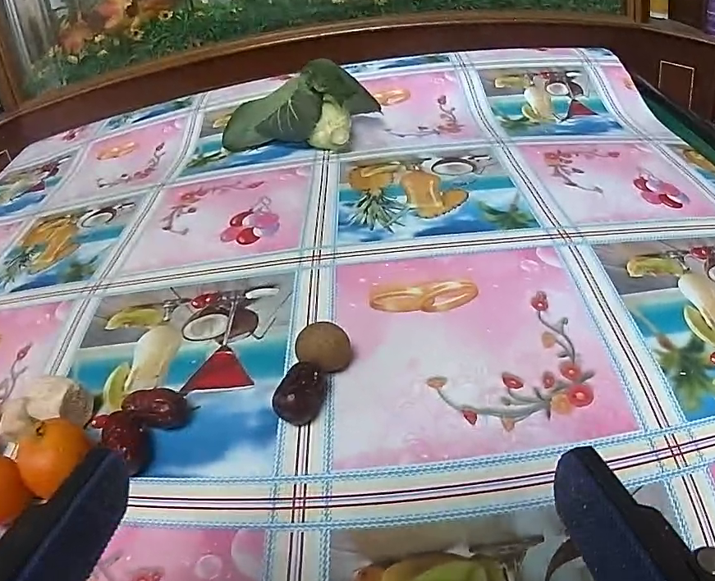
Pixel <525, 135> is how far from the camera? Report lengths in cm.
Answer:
Estimated at 41.0 cm.
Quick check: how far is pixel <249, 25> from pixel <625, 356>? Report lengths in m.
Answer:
approx 1.281 m
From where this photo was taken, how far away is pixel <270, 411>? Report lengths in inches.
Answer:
Looks like 8.1 in.
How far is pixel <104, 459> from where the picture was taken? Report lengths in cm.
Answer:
9.5 cm from the camera.
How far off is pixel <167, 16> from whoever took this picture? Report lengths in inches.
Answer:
Roughly 45.3 in.
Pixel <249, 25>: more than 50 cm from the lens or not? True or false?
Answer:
True
